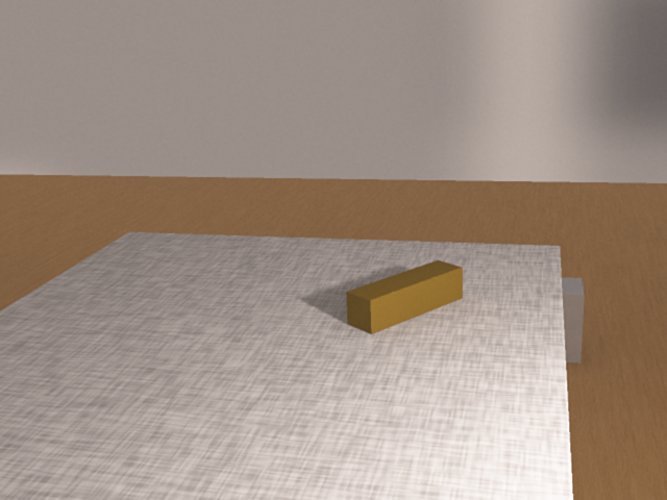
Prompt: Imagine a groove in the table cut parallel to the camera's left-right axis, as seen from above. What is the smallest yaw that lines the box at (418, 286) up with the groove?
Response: 40°.

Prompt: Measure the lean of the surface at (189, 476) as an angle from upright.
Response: 90°.

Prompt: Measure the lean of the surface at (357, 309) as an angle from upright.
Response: 0°.

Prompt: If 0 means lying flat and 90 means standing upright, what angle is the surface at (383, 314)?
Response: 90°.

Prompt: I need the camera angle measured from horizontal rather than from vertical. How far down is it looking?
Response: 18°.

